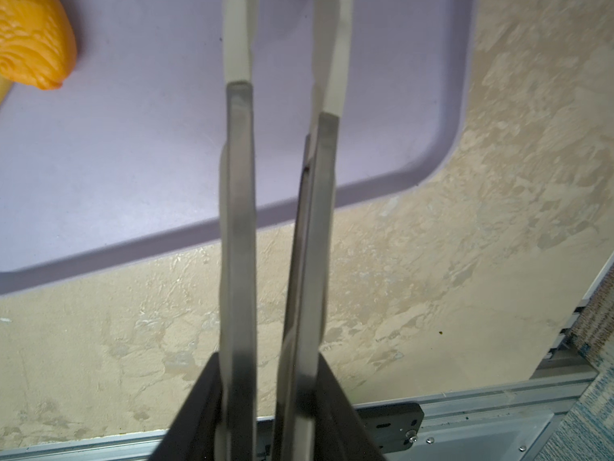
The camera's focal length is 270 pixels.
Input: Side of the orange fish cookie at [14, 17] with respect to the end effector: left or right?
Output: left
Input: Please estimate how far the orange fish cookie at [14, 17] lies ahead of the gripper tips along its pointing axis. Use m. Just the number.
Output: 0.065
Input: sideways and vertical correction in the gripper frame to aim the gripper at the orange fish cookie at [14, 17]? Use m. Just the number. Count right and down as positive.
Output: [-0.101, -0.105]
